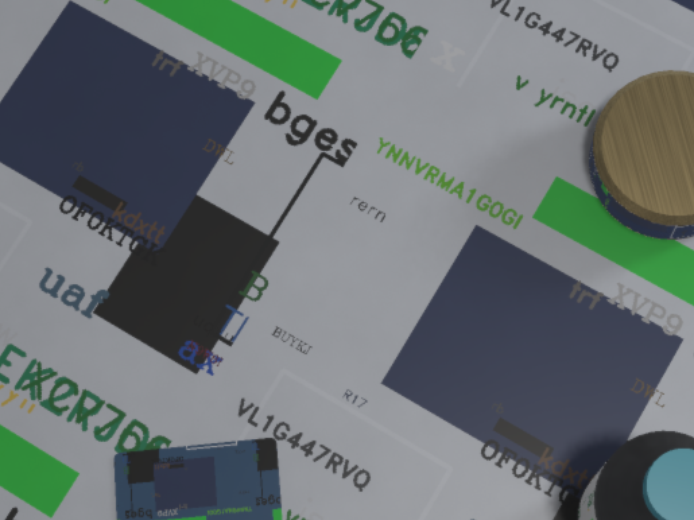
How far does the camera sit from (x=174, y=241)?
2.560 ft

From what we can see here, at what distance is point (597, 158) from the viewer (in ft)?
2.425

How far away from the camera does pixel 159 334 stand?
76.8cm

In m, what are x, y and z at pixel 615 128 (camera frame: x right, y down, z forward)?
(0.139, -0.068, 0.740)

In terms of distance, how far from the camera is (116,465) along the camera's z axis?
0.751 meters

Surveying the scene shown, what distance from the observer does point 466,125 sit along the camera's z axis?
78.4cm

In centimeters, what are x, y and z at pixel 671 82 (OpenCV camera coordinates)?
(16.9, -9.2, 74.4)

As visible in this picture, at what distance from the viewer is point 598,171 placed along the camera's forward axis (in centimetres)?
73.8

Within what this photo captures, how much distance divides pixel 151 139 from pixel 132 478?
0.187 m

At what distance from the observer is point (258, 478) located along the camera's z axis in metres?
0.743

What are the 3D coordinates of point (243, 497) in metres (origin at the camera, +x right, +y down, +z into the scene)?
(-0.054, 0.123, 0.741)

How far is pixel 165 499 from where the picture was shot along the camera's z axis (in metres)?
0.744

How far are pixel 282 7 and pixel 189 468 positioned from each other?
0.862 ft

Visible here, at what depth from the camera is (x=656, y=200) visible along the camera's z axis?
72.8cm

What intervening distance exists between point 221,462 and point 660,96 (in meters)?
0.298
